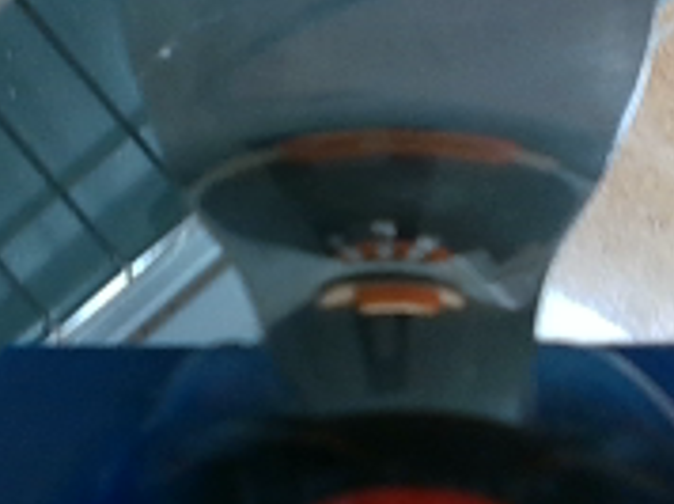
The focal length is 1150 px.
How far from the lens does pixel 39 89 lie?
0.22 metres

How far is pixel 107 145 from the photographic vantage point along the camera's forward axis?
22.4 centimetres

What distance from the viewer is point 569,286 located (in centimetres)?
35.7

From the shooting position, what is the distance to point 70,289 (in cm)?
22.2

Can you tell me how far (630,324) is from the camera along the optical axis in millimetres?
357

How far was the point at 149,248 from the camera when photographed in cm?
22.3

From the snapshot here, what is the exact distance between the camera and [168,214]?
0.22 metres

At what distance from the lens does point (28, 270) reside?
22.2cm

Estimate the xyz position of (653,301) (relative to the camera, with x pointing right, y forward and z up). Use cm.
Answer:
(9.5, 35.8, -1.5)

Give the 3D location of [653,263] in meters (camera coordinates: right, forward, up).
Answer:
(0.096, 0.359, -0.003)

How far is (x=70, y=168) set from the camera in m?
0.22
